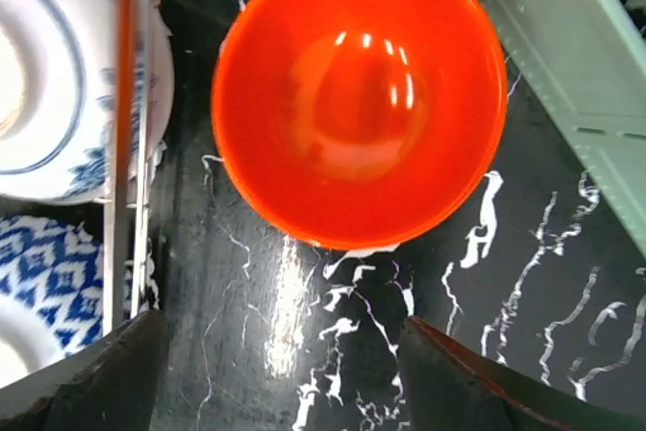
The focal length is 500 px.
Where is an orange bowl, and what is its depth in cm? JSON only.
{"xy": [360, 86], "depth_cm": 21.7}
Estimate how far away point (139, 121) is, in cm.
19.9
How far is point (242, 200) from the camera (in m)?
0.26
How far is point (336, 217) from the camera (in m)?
0.21
